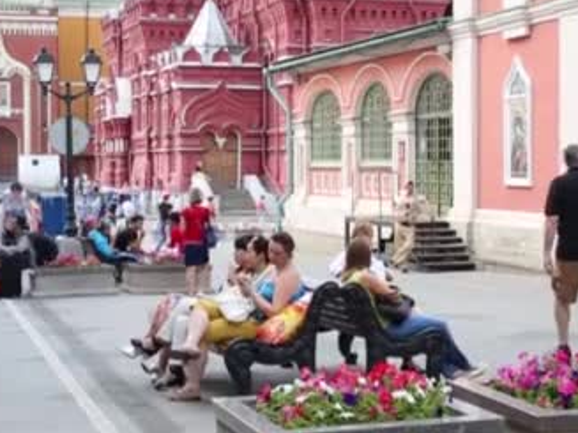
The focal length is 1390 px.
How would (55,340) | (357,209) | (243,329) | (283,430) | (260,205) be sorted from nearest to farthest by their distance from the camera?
(283,430), (243,329), (55,340), (357,209), (260,205)

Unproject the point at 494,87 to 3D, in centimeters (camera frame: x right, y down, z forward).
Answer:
(344, -217, 2316)

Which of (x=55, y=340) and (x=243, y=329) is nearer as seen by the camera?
(x=243, y=329)

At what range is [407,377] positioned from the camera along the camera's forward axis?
6.70m

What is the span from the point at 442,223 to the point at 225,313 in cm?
1453

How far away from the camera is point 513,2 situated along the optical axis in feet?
72.6

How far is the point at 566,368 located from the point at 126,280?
515 inches

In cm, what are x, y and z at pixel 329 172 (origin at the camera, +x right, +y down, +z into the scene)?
(92, -100, 3149)

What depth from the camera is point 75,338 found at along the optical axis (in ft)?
46.4

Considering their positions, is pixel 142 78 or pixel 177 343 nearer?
pixel 177 343

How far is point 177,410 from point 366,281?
1.59 meters

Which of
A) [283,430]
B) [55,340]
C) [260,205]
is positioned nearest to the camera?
[283,430]

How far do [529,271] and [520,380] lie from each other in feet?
48.0

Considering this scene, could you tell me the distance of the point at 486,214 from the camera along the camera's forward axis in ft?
76.7

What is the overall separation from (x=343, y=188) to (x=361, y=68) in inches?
115

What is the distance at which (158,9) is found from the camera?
5907 cm

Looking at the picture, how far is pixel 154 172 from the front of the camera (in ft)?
180

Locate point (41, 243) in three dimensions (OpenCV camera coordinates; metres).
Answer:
(-3.59, 0.38, 20.42)

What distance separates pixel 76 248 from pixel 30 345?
8574 mm

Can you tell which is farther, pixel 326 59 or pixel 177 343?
pixel 326 59

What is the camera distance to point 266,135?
50.4 meters

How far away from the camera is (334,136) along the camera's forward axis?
103ft

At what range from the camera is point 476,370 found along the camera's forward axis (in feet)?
31.5
